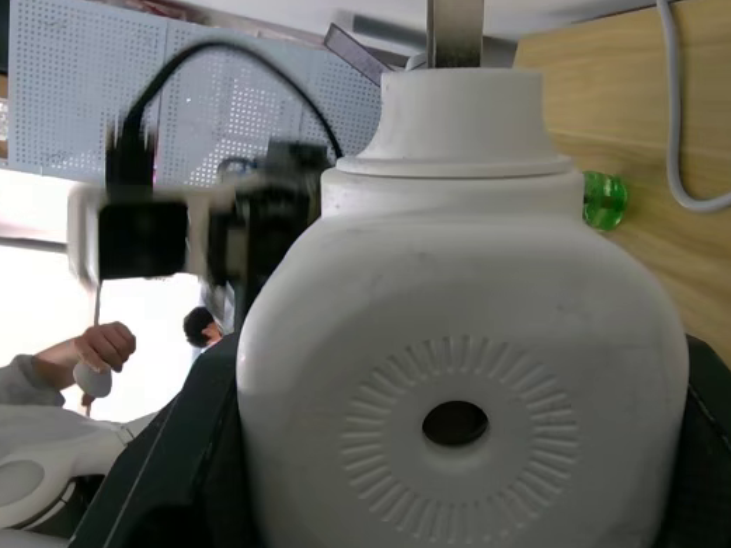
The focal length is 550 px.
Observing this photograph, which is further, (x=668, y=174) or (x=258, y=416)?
(x=668, y=174)

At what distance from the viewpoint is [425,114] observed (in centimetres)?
6.7

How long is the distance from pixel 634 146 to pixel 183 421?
44.6 centimetres

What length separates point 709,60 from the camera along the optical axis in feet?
1.191

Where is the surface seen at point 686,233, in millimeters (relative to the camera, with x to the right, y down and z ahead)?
(217, -27, 358)

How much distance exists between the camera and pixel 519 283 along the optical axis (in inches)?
2.49

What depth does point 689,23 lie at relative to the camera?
0.387 m

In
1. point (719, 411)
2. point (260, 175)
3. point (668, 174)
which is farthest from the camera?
point (668, 174)

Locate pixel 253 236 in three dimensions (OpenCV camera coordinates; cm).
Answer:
(-5.0, -1.7, 24.6)

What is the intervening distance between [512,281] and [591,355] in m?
0.013

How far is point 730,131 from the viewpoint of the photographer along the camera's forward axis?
0.335 meters

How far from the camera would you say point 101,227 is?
23.2 cm

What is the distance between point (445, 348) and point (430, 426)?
0.013m

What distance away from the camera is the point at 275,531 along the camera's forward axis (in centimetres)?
7.3

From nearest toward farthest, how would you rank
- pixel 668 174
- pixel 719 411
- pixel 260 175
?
pixel 719 411 → pixel 260 175 → pixel 668 174

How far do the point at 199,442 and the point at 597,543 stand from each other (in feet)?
0.175

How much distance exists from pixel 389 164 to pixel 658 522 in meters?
0.060

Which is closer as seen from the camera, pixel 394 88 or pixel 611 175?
pixel 394 88

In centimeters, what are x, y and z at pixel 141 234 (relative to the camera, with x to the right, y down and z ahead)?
(-9.8, -1.7, 24.5)

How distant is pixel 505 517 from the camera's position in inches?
2.83

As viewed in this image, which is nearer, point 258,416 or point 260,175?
point 258,416

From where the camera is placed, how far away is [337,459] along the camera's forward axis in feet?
0.228
